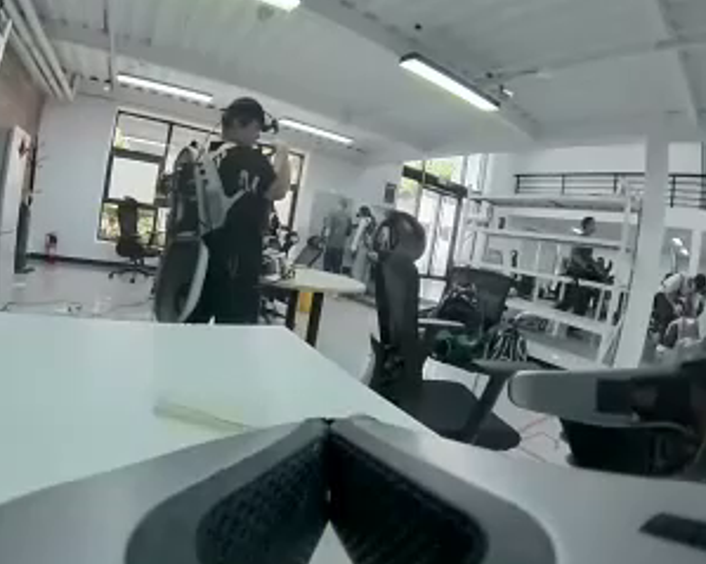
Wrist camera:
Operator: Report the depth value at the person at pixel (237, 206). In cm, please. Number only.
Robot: 161.1
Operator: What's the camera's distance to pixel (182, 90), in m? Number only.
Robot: 3.744
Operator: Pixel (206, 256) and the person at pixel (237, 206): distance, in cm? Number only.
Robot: 28.0
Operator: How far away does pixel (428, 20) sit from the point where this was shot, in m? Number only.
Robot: 2.417
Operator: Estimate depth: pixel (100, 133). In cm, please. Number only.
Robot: 417.7
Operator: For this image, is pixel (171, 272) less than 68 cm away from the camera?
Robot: no
